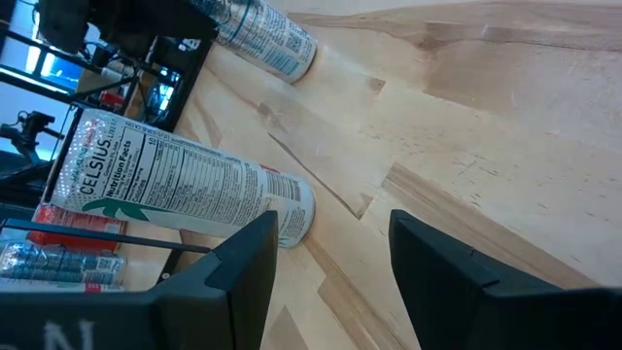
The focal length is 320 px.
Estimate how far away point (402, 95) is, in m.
0.207
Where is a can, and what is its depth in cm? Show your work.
Position in the image: (185, 190)
Edges: (65, 155), (312, 219)
Size in the image = sqrt((312 - 65)**2 + (219 - 155)**2) = 255 px
True size ~ 15.3 cm
Depth = focal length * true size / size in the image = 320 * 15.3 / 255 = 19.2 cm
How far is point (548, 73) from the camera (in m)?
0.143
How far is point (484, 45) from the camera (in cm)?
17.1
